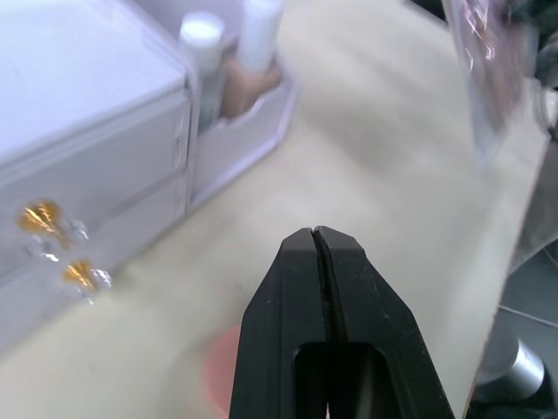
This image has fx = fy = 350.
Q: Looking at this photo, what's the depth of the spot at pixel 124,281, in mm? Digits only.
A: 216
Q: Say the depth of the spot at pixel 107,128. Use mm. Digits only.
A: 131
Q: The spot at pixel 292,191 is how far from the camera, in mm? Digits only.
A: 295
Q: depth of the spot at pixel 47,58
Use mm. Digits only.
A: 142
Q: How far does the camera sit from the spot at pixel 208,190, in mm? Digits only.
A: 254
